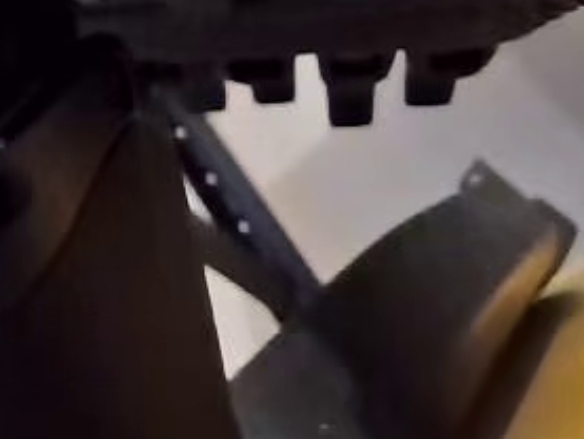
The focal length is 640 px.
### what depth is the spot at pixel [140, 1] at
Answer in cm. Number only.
6.3

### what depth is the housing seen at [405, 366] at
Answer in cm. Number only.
19.2

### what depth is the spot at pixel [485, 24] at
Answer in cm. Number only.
7.2

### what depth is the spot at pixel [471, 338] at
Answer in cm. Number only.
20.0

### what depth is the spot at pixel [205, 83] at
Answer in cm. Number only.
9.0

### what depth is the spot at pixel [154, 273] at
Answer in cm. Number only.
7.3

